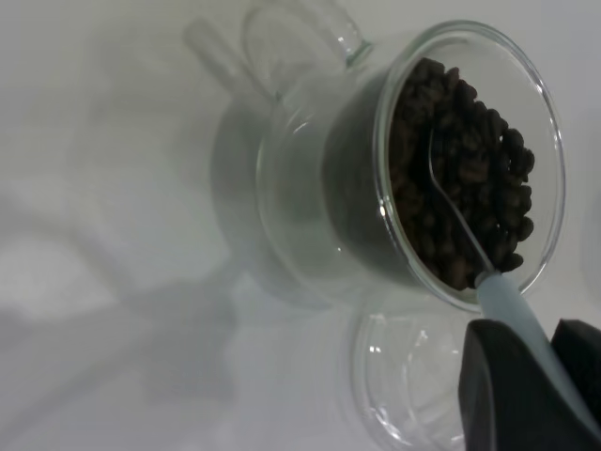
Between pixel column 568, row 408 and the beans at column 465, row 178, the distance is 10.4 cm.
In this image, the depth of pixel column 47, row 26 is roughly 18.8 cm.
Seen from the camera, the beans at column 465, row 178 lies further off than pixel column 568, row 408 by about 9.3 cm.
